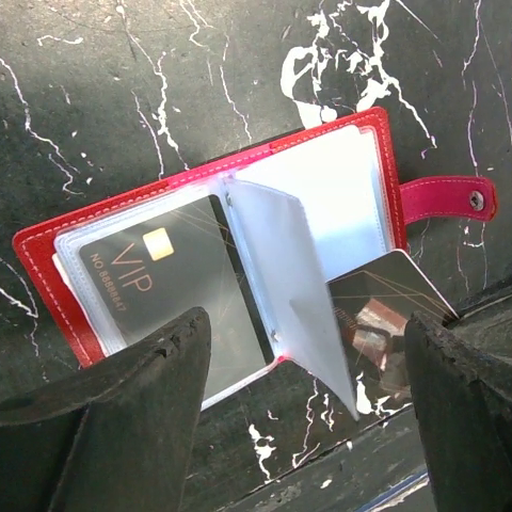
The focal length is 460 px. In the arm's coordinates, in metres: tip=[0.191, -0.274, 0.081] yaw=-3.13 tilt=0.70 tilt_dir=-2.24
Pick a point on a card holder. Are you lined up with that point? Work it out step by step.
Card holder: at (50, 240)
Going straight down, the gripper lands at: (250, 266)
Gap right in the image: about -0.070 m
Gap up in the image: about 0.018 m
Image right, in the arm's axes = (cos(yaw), sin(yaw)) = (cos(-3.13), sin(-3.13)) = (-1.000, -0.012)
Image up, in the arm's axes = (-sin(yaw), cos(yaw)) = (0.012, -1.000)
Move = gap right * image right + gap up * image up = -0.070 * (-1.000, -0.012) + 0.018 * (0.012, -1.000) = (0.070, -0.017) m
New position = tip + move = (0.191, -0.274) + (0.070, -0.017) = (0.261, -0.291) m
Distance to move = sqrt(0.070^2 + (-0.017)^2) = 0.072 m
Lined up (within 0.02 m)? 0.072 >= 0.02, so no
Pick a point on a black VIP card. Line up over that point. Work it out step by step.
Black VIP card: at (157, 276)
Going straight down, the gripper lands at: (250, 266)
Gap right in the image: about -0.037 m
Gap up in the image: about 0.002 m
Image right, in the arm's axes = (cos(yaw), sin(yaw)) = (cos(-3.13), sin(-3.13)) = (-1.000, -0.012)
Image up, in the arm's axes = (-sin(yaw), cos(yaw)) = (0.012, -1.000)
Move = gap right * image right + gap up * image up = -0.037 * (-1.000, -0.012) + 0.002 * (0.012, -1.000) = (0.037, -0.002) m
New position = tip + move = (0.191, -0.274) + (0.037, -0.002) = (0.228, -0.276) m
Distance to move = sqrt(0.037^2 + (-0.002)^2) = 0.037 m
Lined up to begin with (within 0.02 m)? 0.037 >= 0.02, so no
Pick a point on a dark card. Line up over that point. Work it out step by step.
Dark card: at (393, 304)
Going straight down, the gripper lands at: (250, 266)
Gap right in the image: about 0.041 m
Gap up in the image: about -0.008 m
Image right, in the arm's axes = (cos(yaw), sin(yaw)) = (cos(-3.13), sin(-3.13)) = (-1.000, -0.012)
Image up, in the arm's axes = (-sin(yaw), cos(yaw)) = (0.012, -1.000)
Move = gap right * image right + gap up * image up = 0.041 * (-1.000, -0.012) + (-0.008) * (0.012, -1.000) = (-0.041, 0.008) m
New position = tip + move = (0.191, -0.274) + (-0.041, 0.008) = (0.150, -0.266) m
Distance to move = sqrt((-0.041)^2 + 0.008^2) = 0.042 m
Lined up to begin with (within 0.02 m)? 0.042 >= 0.02, so no
